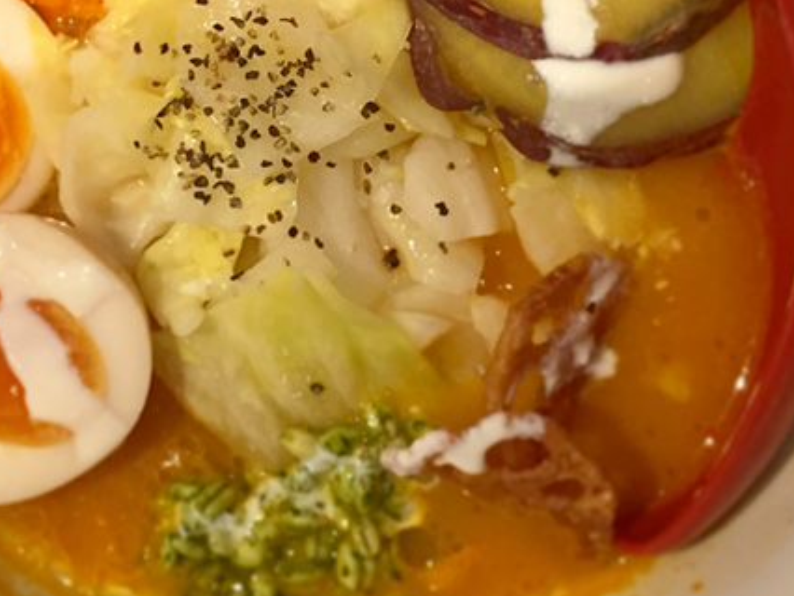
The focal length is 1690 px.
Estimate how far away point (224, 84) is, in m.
0.26
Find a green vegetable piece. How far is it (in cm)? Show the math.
Pixel: (289, 528)
Endpoints: (185, 580), (420, 429)
Span in the image = sqrt((420 - 185)^2 + (580 - 429)^2) = 279 px
True span ≈ 4.2 cm
Depth = focal length * true span / span in the image = 1690 * 4.2 / 279 = 25.4 cm
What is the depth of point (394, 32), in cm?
25.7
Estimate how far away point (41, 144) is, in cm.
26.1
